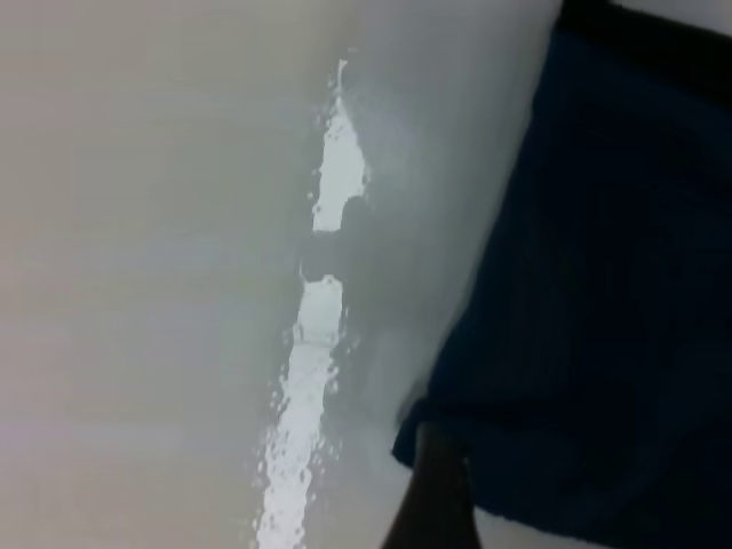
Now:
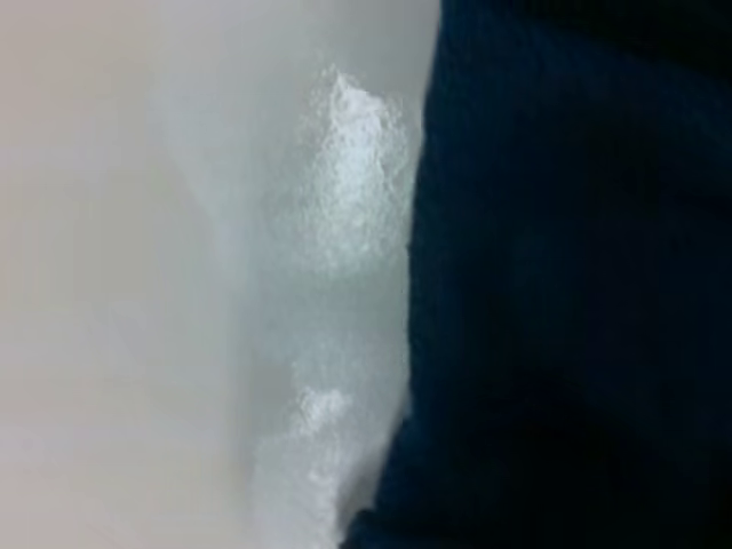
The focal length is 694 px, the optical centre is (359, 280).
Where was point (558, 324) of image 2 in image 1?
[585, 277]
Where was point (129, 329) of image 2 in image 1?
[280, 262]
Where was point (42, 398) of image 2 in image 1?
[210, 308]
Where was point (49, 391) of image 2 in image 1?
[216, 304]
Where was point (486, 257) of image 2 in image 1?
[539, 227]
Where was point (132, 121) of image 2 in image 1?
[304, 115]
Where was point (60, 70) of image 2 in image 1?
[261, 76]
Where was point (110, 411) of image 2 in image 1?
[258, 321]
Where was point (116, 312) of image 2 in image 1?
[273, 249]
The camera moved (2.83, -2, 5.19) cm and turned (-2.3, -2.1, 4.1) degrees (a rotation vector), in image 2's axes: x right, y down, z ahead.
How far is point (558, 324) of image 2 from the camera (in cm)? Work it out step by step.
Same point in image 1: (585, 277)
Lens distortion: small
Without the rotation = (585, 277) rotated by (2.3, 2.1, -4.1) degrees = (612, 232)
Parallax in y = 232 - 324 = -92 px
Pixels from centre = 232 - 280 = -48 px
Depth = (focal length * move down - pixels from centre * move ahead) / parallax = (694 * (-2) - (-48) * 5.19) / (-92) = (-1388 - (-249.12)) / (-92) = -1138.88 / (-92) = 12.4 cm
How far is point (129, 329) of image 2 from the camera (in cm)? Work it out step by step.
Same point in image 1: (280, 262)
Lens distortion: small
Without the rotation = (280, 262) rotated by (2.3, 2.1, -4.1) degrees = (303, 239)
Parallax in x = 303 - 129 = 174 px
Pixels from centre = 303 - 359 = -56 px
Depth = (focal length * move right - pixels from centre * move ahead) / parallax = (694 * 2.83 - (-56) * 5.19) / 174 = (1964.02 - (-290.64)) / 174 = 2254.66 / 174 = 13.0 cm
